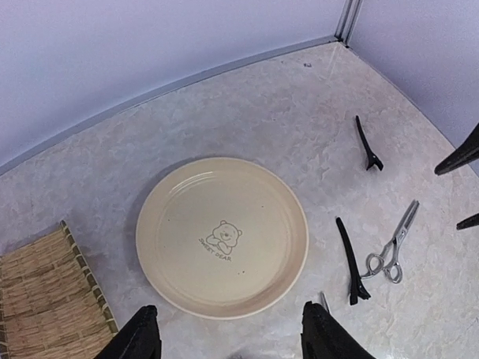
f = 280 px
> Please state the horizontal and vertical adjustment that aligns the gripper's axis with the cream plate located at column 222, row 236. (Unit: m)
To line the gripper up with the cream plate located at column 222, row 236 in its own frame, it should move 0.006 meters to the left and 0.118 meters down.
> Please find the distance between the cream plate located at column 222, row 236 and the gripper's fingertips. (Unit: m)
0.237 meters away.
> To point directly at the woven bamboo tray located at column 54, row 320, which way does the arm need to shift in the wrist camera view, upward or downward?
Looks like down.
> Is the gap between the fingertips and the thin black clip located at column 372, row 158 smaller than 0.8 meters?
yes
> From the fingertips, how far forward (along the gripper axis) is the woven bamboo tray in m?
The woven bamboo tray is 0.099 meters ahead.
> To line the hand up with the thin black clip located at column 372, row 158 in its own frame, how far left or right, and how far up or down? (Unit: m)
It's 0.227 meters to the right and 0.055 meters down.
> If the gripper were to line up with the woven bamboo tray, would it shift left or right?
Left for the woven bamboo tray.
